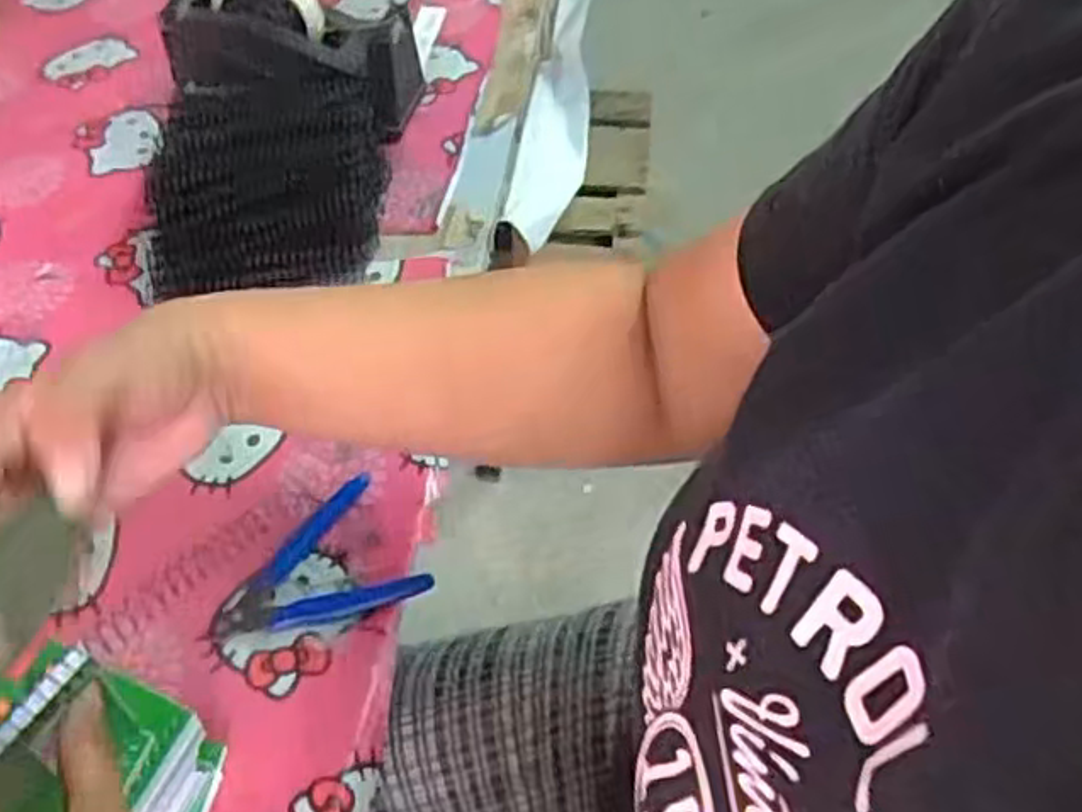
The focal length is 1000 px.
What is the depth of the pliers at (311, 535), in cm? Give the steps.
Opposite edges: (217, 632), (432, 578)
Real size parallel to the image plane ≈ 12.5 cm
Apparent size = √((432 − 217)² + (632 − 578)²) = 222 px
Distance = focal length × real size / apparent size = 1000 × 12.5 / 222 = 56.3 cm
